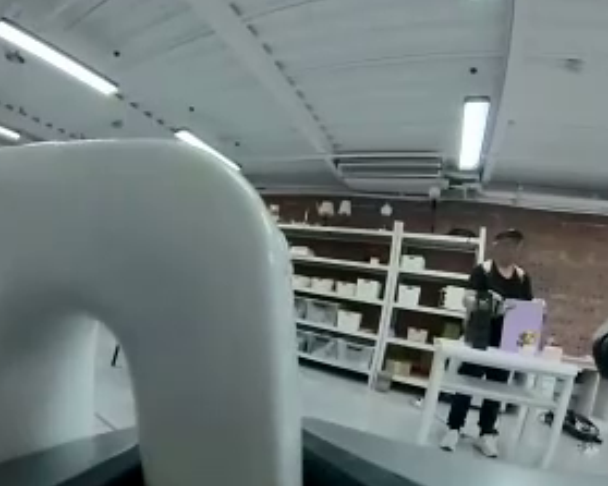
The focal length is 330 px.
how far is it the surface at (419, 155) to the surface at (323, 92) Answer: Around 143 cm
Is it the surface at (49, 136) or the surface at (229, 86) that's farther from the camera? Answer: The surface at (49, 136)
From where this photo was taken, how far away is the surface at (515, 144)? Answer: Around 330 cm
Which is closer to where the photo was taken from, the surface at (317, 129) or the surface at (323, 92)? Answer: The surface at (323, 92)
